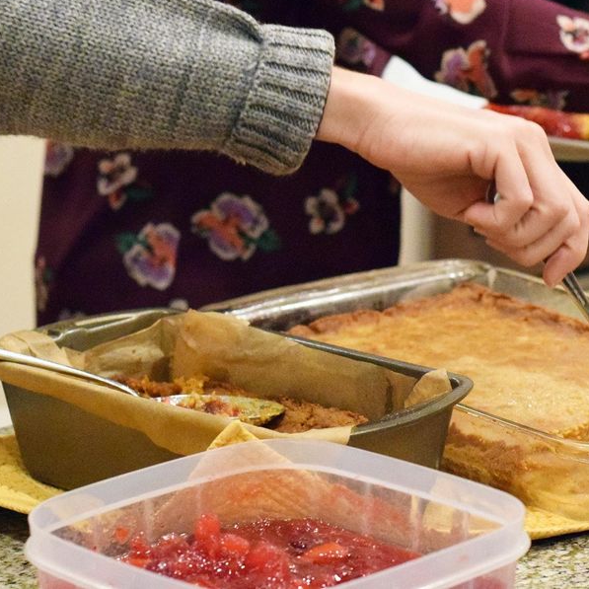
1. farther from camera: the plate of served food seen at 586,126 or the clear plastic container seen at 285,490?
The plate of served food.
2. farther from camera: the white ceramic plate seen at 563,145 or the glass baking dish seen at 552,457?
The white ceramic plate.
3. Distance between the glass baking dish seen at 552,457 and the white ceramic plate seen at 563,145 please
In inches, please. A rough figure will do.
19 in.
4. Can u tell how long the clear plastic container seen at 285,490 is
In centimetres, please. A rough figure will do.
23 cm.
